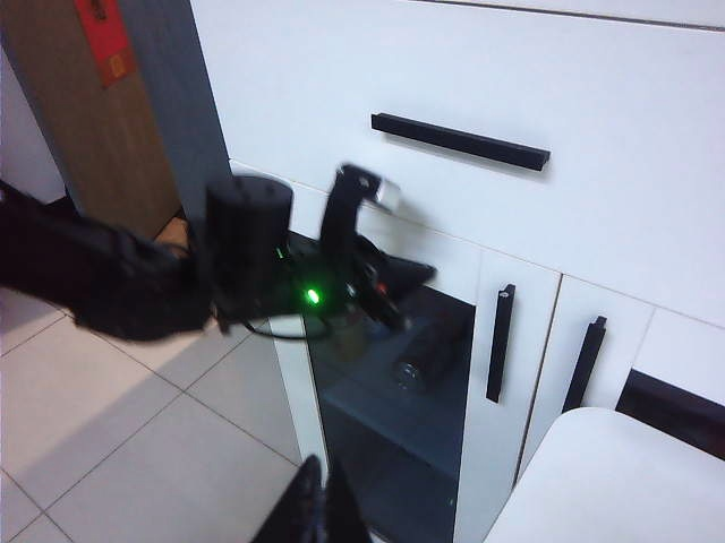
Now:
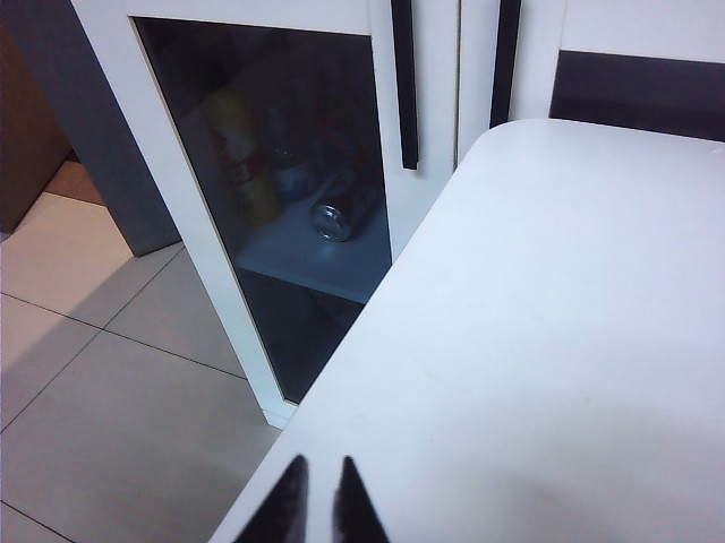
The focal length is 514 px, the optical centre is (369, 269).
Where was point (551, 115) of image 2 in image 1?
[618, 407]
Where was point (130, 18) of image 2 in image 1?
hidden
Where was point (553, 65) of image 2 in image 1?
[625, 374]
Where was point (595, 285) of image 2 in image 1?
out of view
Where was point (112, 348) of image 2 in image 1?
[190, 413]
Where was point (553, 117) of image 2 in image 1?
[620, 409]
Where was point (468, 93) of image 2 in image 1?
[551, 366]
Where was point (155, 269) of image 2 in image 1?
[237, 340]
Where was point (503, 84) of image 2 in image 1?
[581, 378]
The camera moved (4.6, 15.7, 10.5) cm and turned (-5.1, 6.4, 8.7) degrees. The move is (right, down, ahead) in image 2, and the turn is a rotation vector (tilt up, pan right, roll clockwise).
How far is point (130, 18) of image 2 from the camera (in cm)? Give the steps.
In image 1: hidden, so can't triangulate
Depth: about 48.9 cm
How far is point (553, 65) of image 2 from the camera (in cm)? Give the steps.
In image 1: (625, 374)
Lens distortion: small
With the camera's turn undone = (625, 374) rotated by (5.1, -6.4, -8.7) degrees = (563, 290)
Shift in y = 290 - 65 = 225 px
Pixels from centre = 290 - 269 = 21 px
Depth = (focal length * move down - pixels from centre * move ahead) / shift = (514 * 15.7 - 21 * 10.5) / 225 = (8069.8 - 220.5) / 225 = 7849.3 / 225 = 34.9 cm
